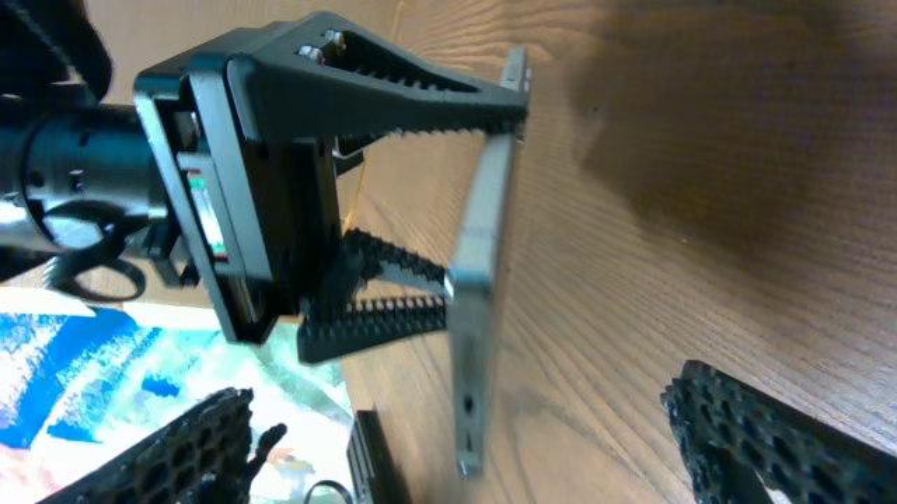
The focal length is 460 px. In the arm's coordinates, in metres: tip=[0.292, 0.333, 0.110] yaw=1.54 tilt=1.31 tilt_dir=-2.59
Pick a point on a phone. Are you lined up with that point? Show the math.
Phone: at (474, 371)
Spot straight below the gripper: (791, 447)
Offset right in the image ≈ 0.003 m
Offset up in the image ≈ 0.010 m
Image right, in the arm's axes = (cos(yaw), sin(yaw)) = (cos(1.54), sin(1.54)) = (0.031, 1.000)
Image up, in the arm's axes = (-sin(yaw), cos(yaw)) = (-1.000, 0.031)
Move = offset right × image right + offset up × image up = 0.003 × (0.031, 1.000) + 0.010 × (-1.000, 0.031) = (-0.010, 0.003) m
Target = tip + move = (0.292, 0.333) + (-0.010, 0.003) = (0.282, 0.336) m
Length of the move = √((-0.010)² + 0.003²) = 0.010 m
Lined up (within 0.02 m)? 0.010 < 0.02, so yes
